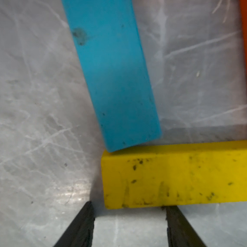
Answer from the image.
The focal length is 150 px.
Gripper-to-blue block at 114,73 alignment offset, please. (Unit: cm) Tell me briefly.
Answer: Jog 0.9 cm left and 7.8 cm up.
What's the approach-axis offset to the blue block at 114,73 from the fingertips (cm)? Tell me briefly.
Answer: Approximately 0.8 cm.
Operator question: how far should I jog the arm left/right and up/down to center on the yellow block at 186,175 (cm)? Reply in plain English.
Answer: Needs 2.9 cm right and 3.1 cm up to point at the yellow block at 186,175.
Find the distance between the yellow block at 186,175 and the camera. (Unit: cm) Tell me briefly.
Answer: That's 7.8 cm.
